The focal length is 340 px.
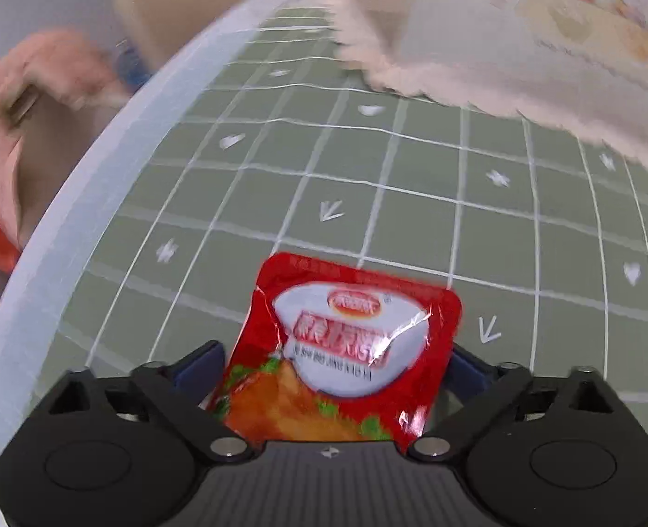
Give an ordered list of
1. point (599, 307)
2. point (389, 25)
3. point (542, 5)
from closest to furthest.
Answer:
point (599, 307) < point (542, 5) < point (389, 25)

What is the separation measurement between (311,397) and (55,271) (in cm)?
23.4

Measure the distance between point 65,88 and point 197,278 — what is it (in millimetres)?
798

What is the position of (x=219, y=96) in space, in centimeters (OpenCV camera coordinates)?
(-9.6, -15.2, 27.9)

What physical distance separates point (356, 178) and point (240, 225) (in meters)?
0.077

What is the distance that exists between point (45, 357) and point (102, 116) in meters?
0.819

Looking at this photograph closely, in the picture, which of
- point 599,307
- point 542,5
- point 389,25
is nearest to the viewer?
point 599,307

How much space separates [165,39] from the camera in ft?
2.091

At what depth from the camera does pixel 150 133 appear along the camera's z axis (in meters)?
0.270

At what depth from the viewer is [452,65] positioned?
0.805 feet

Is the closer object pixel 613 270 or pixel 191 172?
pixel 613 270

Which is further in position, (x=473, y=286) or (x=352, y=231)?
(x=352, y=231)

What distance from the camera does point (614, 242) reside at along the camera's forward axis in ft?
0.534

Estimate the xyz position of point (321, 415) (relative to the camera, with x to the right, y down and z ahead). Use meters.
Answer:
(-0.001, 0.050, 0.106)

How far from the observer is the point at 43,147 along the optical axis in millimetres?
626

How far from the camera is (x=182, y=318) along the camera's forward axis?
179 millimetres

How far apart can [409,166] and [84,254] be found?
9.44 inches

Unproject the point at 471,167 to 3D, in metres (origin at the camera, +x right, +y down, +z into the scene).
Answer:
(0.095, -0.062, 0.203)

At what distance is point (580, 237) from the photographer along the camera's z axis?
16.9cm

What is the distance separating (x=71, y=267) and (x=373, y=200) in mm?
223

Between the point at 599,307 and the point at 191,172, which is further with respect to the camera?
the point at 191,172

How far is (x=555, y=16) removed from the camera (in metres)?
0.184

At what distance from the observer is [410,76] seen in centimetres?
25.2
